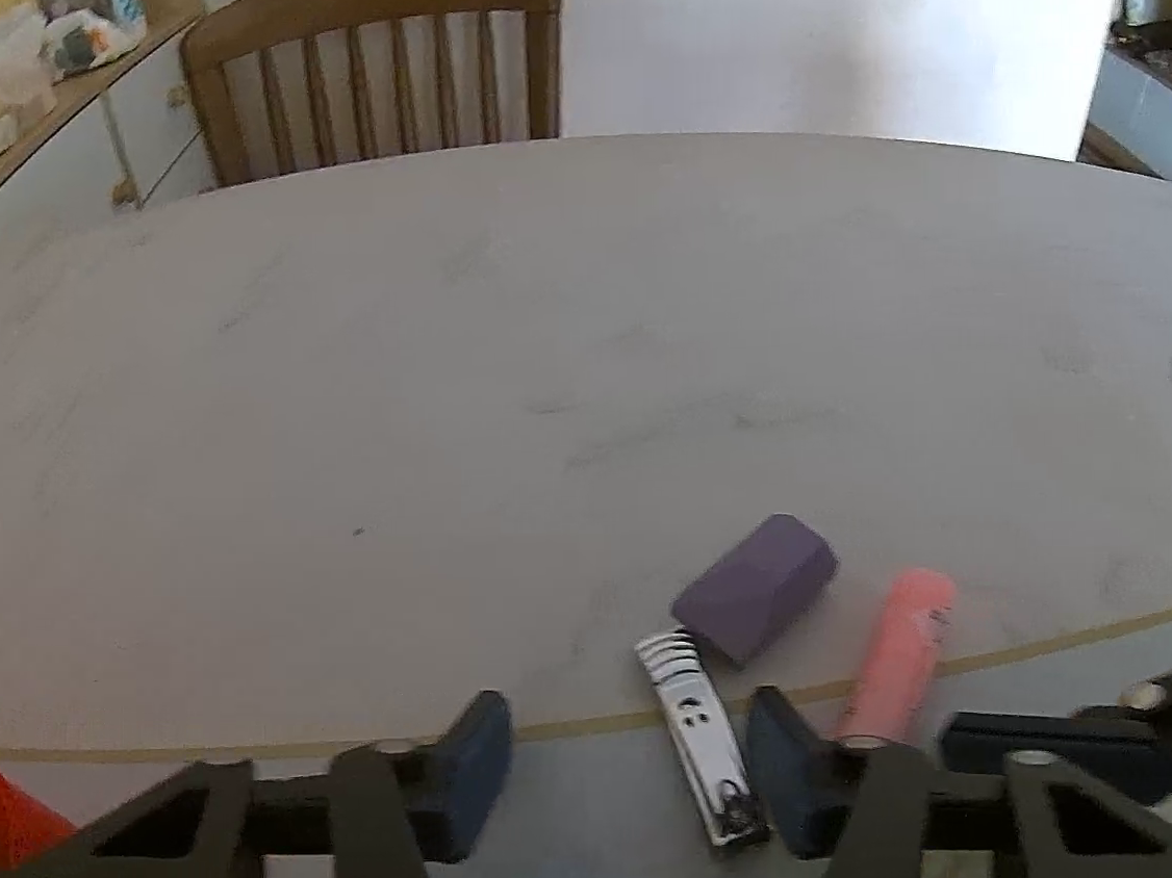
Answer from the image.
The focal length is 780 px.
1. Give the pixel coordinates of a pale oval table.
column 534, row 372
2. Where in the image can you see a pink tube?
column 896, row 654
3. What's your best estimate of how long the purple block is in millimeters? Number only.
38
